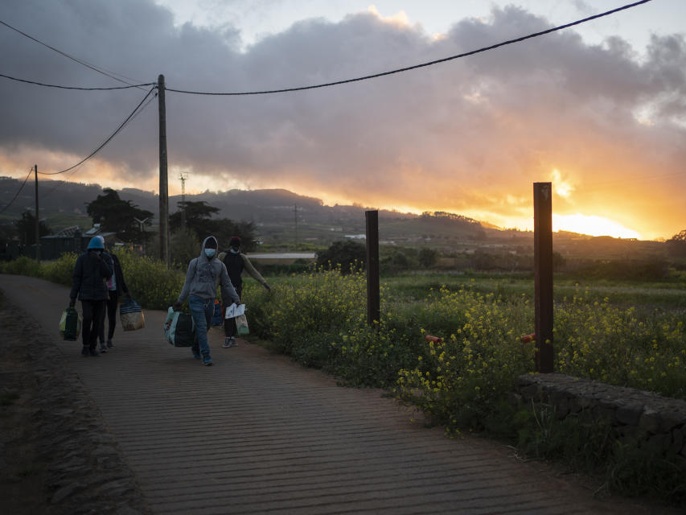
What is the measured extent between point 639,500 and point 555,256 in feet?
197

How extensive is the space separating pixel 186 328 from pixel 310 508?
670 centimetres

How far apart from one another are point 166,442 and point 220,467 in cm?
94

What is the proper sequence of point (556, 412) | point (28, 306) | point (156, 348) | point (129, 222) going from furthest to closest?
point (129, 222), point (28, 306), point (156, 348), point (556, 412)

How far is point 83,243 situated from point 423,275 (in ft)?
111

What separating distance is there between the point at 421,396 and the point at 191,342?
498 cm

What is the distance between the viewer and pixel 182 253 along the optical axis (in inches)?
1619

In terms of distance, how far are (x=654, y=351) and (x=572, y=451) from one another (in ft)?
11.3

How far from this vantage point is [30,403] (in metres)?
7.28

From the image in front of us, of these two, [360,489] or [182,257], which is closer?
[360,489]

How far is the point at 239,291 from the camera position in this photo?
41.0 feet

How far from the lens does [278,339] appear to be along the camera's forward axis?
37.6 ft

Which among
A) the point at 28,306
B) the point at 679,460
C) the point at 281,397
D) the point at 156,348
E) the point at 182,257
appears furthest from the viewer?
the point at 182,257

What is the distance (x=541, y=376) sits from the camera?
6.27m

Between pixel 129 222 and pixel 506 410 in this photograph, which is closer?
pixel 506 410

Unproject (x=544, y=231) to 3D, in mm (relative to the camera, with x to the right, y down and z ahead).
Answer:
(2361, -305, 6968)

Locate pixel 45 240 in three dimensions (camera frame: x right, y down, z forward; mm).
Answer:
(-36011, -2085, 71178)

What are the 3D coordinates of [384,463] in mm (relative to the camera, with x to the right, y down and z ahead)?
(367, 1850, 5318)

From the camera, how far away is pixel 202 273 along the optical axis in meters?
10.1

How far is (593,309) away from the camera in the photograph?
9.90 metres

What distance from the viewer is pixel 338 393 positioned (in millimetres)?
8203

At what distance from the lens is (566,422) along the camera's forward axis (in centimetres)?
544

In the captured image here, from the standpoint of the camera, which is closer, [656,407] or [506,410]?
[656,407]
